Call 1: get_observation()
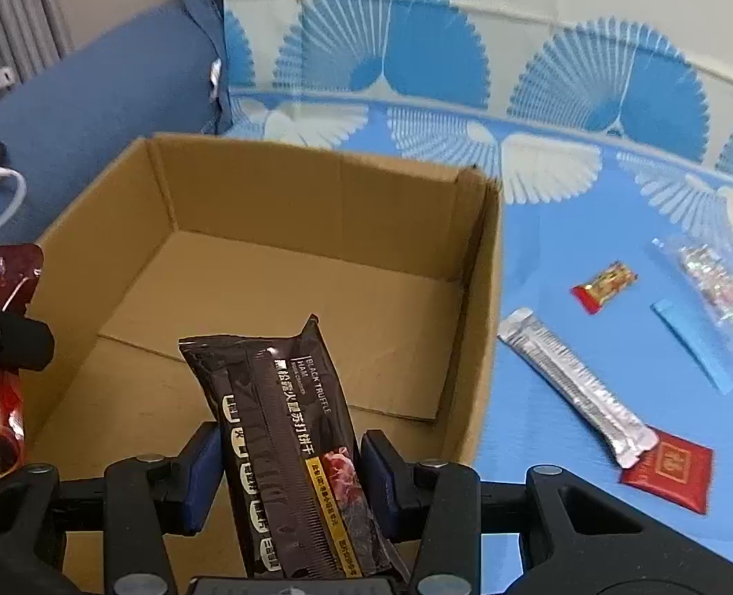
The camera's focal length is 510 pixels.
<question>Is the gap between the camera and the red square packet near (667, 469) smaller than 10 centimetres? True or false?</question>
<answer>false</answer>
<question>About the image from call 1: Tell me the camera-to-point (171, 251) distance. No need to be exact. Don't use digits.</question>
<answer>forty-three centimetres</answer>
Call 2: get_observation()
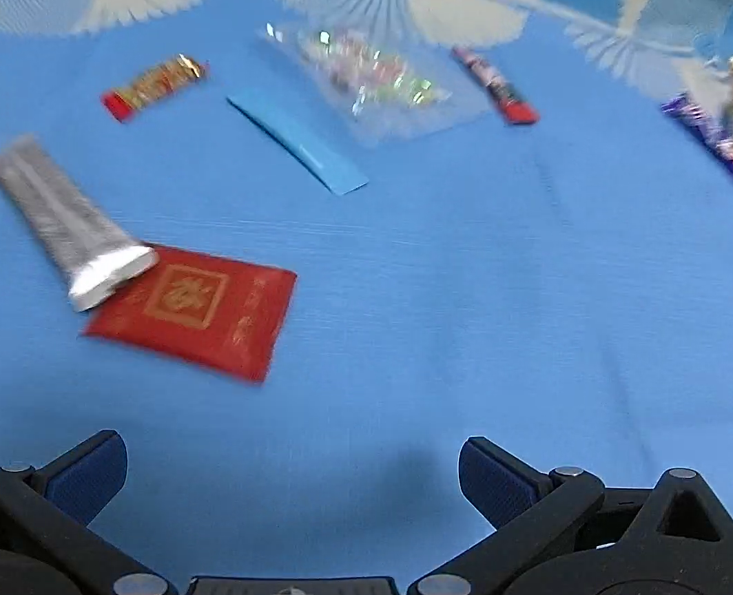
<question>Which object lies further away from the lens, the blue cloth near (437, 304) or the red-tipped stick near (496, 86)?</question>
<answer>the red-tipped stick</answer>
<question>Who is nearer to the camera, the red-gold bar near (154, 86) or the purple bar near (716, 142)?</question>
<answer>the red-gold bar</answer>
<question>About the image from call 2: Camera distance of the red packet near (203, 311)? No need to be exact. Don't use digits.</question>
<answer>twenty-two centimetres</answer>
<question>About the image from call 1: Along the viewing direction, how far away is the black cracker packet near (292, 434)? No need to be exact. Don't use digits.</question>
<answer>twelve centimetres</answer>
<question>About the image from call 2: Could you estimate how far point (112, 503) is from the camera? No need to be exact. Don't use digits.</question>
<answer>seventeen centimetres</answer>
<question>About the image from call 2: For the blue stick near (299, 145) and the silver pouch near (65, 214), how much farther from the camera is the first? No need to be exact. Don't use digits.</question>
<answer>seven centimetres</answer>
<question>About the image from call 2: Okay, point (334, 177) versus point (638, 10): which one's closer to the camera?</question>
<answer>point (334, 177)</answer>
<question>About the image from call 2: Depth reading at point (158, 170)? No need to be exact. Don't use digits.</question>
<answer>twenty-eight centimetres</answer>
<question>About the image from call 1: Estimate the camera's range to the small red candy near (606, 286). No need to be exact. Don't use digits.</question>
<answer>forty-four centimetres</answer>
